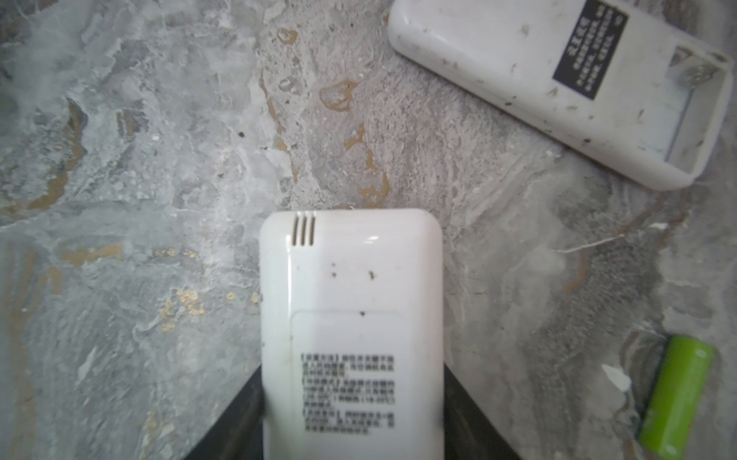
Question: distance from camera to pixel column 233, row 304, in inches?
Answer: Around 4.0 inches

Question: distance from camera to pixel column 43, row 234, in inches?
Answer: Around 4.0 inches

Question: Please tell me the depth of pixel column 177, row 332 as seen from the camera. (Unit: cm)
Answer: Around 9.9 centimetres

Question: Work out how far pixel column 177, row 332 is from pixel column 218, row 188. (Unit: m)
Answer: Around 0.055 metres

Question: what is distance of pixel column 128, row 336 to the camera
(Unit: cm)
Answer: Around 9.9 centimetres

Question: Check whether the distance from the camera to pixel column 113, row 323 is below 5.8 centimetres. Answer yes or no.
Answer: No

